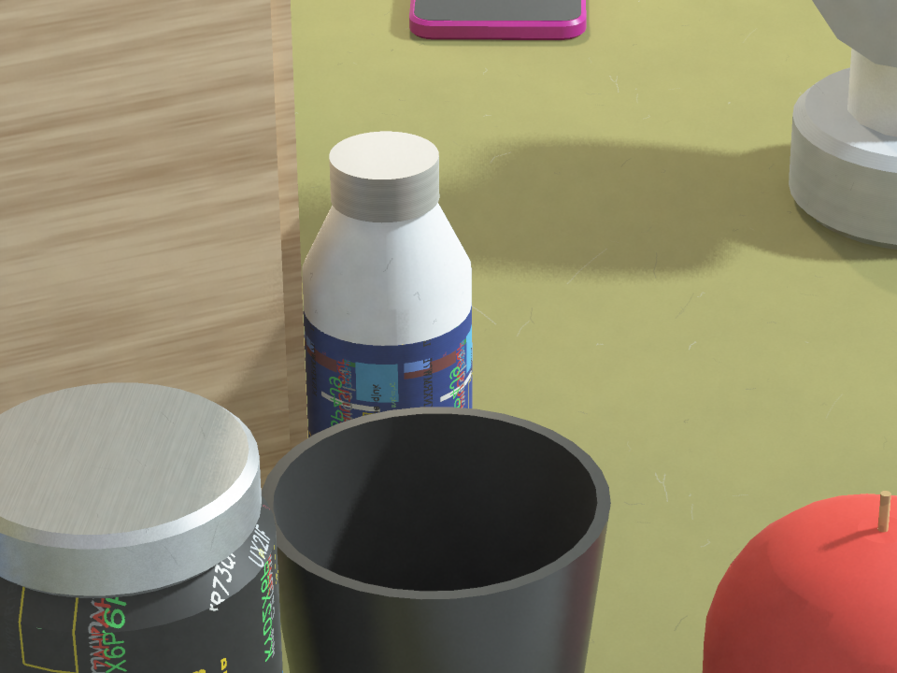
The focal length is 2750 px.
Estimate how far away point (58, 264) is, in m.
0.715
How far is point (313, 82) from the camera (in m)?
1.068
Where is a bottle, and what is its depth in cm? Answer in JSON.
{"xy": [385, 288], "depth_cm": 74.7}
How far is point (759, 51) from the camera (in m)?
1.089
